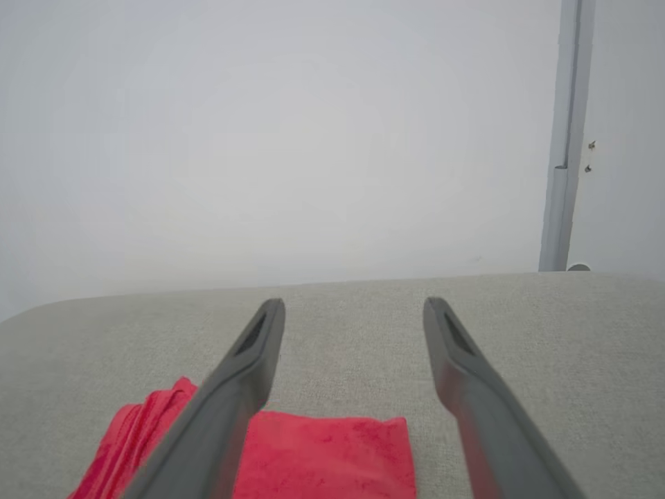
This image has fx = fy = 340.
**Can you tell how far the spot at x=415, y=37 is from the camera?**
49.5 cm

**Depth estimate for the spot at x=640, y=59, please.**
46.2 cm

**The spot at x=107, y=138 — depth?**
63.7 cm

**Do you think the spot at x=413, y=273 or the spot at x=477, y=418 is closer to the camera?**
the spot at x=477, y=418

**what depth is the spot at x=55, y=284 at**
82.0 cm

